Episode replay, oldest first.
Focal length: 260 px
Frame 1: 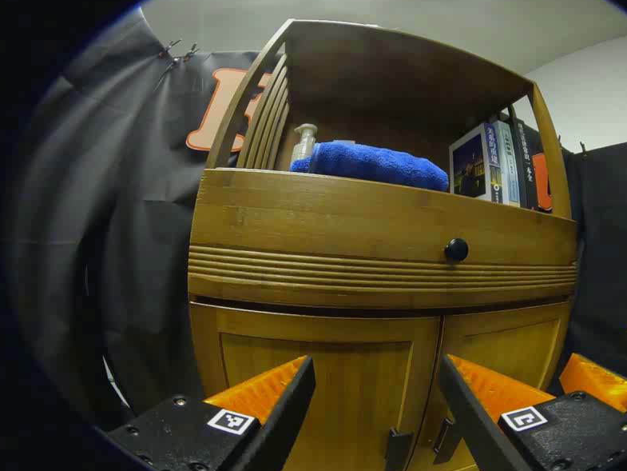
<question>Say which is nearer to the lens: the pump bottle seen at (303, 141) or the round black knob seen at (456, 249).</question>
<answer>The round black knob.</answer>
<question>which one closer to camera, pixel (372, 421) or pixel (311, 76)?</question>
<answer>Pixel (372, 421).</answer>
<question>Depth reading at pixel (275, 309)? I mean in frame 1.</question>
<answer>9 inches.</answer>
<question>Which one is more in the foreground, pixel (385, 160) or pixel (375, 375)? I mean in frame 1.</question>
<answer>Pixel (375, 375).</answer>
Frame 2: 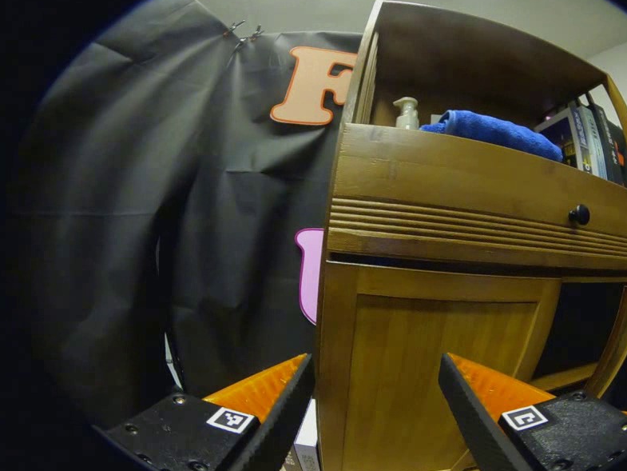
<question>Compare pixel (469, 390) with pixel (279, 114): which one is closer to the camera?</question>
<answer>Pixel (469, 390).</answer>
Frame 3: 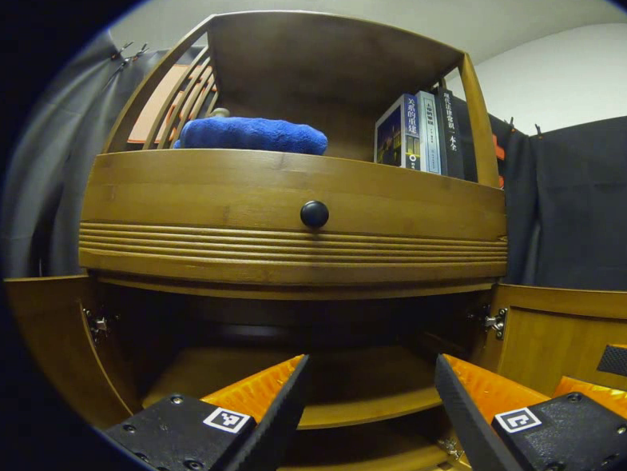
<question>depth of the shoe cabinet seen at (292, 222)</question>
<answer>9 inches.</answer>
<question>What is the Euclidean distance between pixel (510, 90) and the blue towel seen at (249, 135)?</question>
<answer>69 inches.</answer>
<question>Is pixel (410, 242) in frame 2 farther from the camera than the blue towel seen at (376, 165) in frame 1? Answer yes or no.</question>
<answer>No.</answer>
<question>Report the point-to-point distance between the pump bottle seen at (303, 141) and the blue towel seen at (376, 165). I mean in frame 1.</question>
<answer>10 inches.</answer>
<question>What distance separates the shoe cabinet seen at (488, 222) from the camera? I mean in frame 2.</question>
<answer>8 inches.</answer>
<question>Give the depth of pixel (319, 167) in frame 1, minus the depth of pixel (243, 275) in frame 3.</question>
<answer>2 inches.</answer>
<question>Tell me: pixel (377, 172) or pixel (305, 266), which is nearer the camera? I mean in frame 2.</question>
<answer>Pixel (377, 172).</answer>
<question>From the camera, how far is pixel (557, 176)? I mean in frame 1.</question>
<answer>11 inches.</answer>
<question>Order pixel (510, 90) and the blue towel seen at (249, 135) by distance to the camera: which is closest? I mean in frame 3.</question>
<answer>The blue towel seen at (249, 135).</answer>
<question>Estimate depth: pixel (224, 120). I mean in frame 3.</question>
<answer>10 inches.</answer>
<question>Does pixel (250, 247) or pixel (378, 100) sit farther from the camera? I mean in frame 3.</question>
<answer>Pixel (378, 100).</answer>
